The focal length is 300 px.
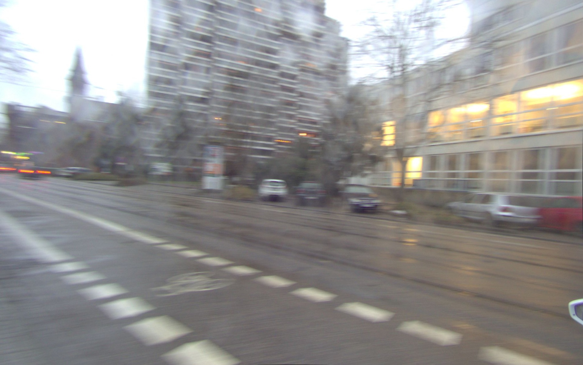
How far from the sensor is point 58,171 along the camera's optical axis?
163 feet

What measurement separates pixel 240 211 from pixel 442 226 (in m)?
7.61

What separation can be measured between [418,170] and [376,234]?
67.2ft

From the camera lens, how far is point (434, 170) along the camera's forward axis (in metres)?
27.0

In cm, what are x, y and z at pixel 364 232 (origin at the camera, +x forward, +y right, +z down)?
(841, 200, 128)

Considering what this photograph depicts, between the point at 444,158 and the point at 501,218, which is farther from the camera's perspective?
the point at 444,158

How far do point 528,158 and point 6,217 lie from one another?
30.7m

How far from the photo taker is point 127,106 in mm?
36136

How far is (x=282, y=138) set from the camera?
66319 millimetres

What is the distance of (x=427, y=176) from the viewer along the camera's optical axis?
26.5 m

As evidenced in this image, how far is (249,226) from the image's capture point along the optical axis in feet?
26.5

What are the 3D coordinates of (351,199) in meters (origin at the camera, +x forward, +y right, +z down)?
(15.25, 2.93, 0.70)

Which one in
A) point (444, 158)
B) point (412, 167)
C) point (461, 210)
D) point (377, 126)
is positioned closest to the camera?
point (461, 210)

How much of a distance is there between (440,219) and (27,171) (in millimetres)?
43026

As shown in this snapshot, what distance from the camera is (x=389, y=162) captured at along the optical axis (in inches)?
1183

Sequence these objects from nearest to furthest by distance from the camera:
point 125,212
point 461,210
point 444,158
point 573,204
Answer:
point 125,212
point 573,204
point 461,210
point 444,158

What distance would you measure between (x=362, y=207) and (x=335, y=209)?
2305 millimetres

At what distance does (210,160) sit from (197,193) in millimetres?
3921

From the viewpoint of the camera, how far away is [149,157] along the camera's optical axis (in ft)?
182

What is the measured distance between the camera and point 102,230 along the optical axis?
712 centimetres

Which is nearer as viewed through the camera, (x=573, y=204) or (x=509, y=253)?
(x=509, y=253)

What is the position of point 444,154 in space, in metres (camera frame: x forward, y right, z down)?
(24.58, 12.36, -2.39)
